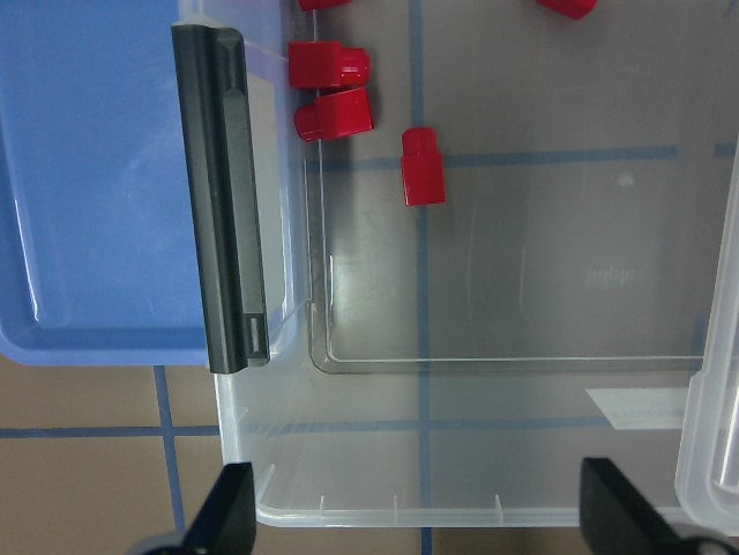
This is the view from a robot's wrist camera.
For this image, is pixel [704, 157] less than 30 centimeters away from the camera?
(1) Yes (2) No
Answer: 2
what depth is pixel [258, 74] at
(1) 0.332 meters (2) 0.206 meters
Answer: 1
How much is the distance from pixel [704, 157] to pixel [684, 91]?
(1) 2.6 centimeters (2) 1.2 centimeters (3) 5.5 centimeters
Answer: 3
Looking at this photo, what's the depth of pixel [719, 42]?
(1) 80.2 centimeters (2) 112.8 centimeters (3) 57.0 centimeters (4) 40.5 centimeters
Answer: 4
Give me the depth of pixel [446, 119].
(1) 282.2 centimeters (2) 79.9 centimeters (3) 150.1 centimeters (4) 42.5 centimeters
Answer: 4
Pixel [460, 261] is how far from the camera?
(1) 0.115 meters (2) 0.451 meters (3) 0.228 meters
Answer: 2
